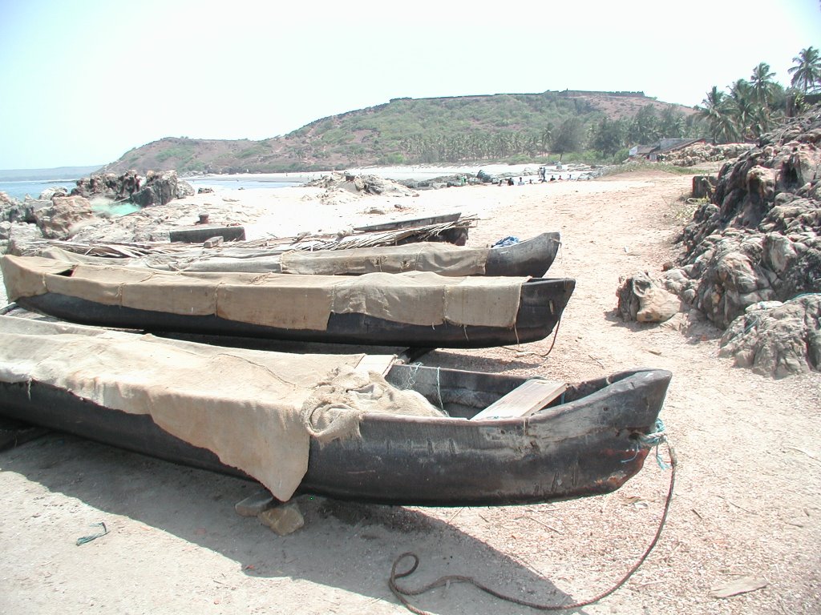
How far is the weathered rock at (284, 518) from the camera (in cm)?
367.0
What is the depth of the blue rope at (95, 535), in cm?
373.8
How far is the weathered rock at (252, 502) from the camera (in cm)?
373.6
